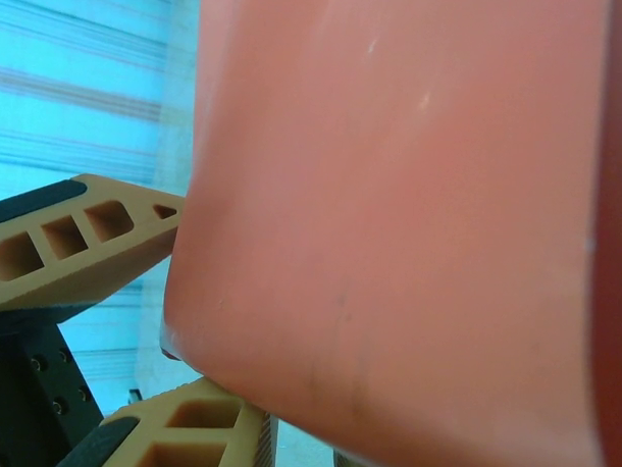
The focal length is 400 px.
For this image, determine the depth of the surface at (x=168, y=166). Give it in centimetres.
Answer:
54.2 centimetres
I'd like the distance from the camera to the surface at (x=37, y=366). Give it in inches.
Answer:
5.2 inches
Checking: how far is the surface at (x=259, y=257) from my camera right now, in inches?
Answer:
2.8 inches
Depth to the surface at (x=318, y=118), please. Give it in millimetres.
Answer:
62 millimetres
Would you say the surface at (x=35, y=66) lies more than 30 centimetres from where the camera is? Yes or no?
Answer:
Yes
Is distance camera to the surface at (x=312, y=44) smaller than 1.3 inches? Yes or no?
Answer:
No
